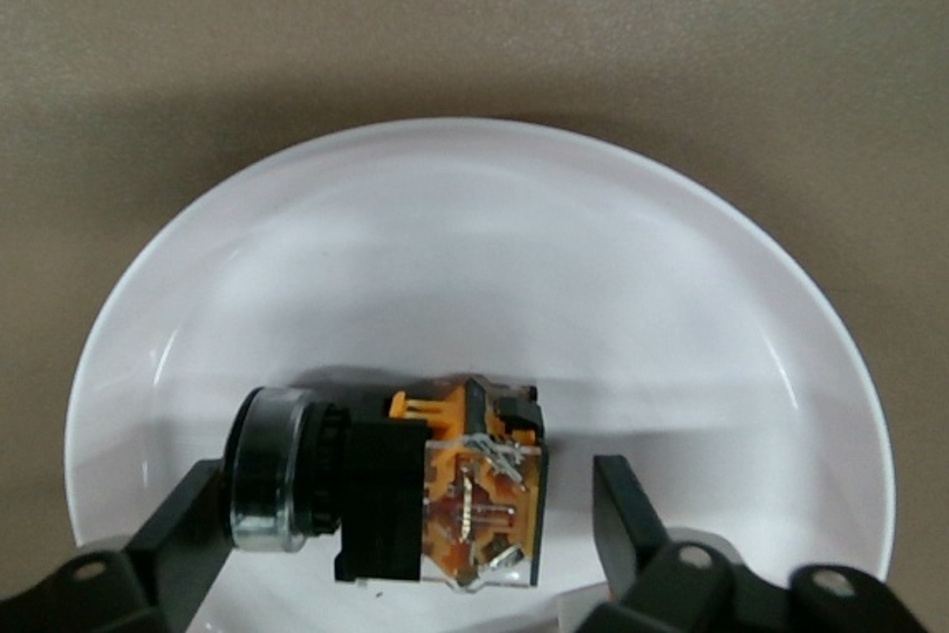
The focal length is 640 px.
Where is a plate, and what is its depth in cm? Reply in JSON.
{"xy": [519, 252], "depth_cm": 14.3}
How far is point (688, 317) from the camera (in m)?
0.144
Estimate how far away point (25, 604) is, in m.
0.103
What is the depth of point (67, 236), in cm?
15.6
